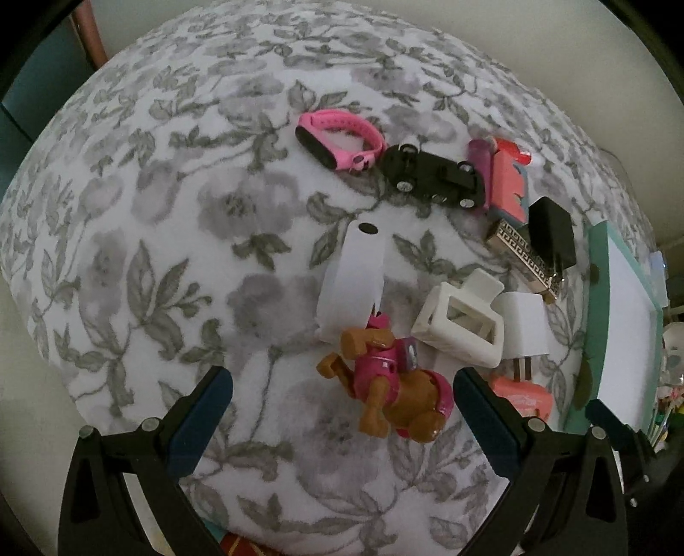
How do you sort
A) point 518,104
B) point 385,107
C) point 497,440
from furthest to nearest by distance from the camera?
point 518,104 → point 385,107 → point 497,440

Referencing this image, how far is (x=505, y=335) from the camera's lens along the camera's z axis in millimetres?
140

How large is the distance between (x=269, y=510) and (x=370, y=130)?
27.5 centimetres

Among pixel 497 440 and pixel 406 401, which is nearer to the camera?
pixel 497 440

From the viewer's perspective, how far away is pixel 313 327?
0.150 metres

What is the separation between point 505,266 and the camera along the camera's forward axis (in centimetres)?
17.4

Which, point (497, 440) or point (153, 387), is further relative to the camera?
point (153, 387)

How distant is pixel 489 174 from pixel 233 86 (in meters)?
0.251

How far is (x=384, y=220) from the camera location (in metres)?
0.169

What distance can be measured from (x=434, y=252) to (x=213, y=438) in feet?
0.615

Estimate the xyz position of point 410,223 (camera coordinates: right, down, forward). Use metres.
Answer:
(0.047, -0.048, 0.170)

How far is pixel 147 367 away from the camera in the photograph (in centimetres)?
13.3

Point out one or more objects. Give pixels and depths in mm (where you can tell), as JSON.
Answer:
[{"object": "floral cloth", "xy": [150, 240], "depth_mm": 148}, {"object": "white clip", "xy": [460, 325]}, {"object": "white band", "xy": [351, 278]}, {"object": "brown-and-pink toy dog", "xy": [387, 385], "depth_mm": 109}]

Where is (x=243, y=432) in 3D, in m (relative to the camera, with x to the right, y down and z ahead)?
(-0.057, 0.082, 0.133)

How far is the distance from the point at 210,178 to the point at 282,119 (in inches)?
3.05

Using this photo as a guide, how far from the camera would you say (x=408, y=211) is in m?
0.172

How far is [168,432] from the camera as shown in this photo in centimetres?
6.0

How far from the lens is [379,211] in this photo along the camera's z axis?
0.556 feet
